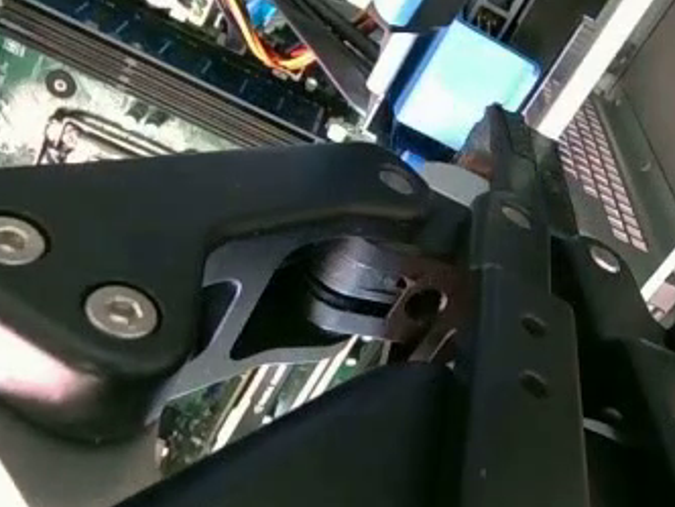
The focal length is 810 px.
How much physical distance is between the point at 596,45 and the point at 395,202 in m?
0.083

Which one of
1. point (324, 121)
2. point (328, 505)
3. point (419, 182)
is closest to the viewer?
point (328, 505)

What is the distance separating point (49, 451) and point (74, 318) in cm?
1.1

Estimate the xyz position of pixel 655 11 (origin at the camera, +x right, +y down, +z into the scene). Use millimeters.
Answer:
(125, -95, 299)

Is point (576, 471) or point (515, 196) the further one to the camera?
point (515, 196)

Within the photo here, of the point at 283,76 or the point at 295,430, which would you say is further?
the point at 283,76

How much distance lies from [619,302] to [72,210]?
7.4cm

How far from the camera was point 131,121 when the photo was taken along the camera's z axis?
0.343 metres

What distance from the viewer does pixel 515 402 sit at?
0.079 meters

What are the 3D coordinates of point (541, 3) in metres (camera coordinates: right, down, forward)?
(0.043, -0.053, 0.165)

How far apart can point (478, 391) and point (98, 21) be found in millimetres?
260

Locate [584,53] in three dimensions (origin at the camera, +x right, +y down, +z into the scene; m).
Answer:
(0.054, -0.043, 0.168)

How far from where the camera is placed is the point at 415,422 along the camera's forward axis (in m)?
0.082

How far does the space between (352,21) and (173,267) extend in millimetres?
195

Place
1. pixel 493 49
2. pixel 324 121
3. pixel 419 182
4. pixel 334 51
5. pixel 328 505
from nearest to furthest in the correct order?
pixel 328 505 < pixel 419 182 < pixel 493 49 < pixel 334 51 < pixel 324 121

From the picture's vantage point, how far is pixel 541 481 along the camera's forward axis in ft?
0.231

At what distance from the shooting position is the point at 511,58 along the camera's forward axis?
167 mm

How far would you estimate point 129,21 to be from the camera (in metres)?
0.307

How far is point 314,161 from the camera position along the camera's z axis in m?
0.110

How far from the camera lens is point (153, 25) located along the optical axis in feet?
1.016

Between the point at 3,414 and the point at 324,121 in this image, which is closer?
the point at 3,414

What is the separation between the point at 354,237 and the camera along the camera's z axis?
10.8 cm

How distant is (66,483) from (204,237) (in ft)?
0.092
